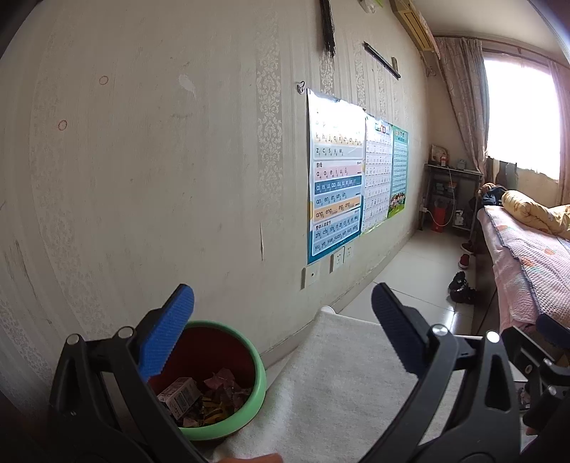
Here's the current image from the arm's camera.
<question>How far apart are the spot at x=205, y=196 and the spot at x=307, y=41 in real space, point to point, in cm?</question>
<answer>~59.4 centimeters</answer>
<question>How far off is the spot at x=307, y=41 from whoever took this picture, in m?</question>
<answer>~0.526 meters</answer>
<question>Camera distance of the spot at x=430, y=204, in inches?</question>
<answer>~81.1 inches</answer>
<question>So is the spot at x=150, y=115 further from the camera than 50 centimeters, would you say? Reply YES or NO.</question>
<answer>NO</answer>
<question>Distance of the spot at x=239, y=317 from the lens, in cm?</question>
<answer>~59.4 centimeters</answer>
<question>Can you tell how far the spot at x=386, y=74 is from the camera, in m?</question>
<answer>~0.957 meters</answer>
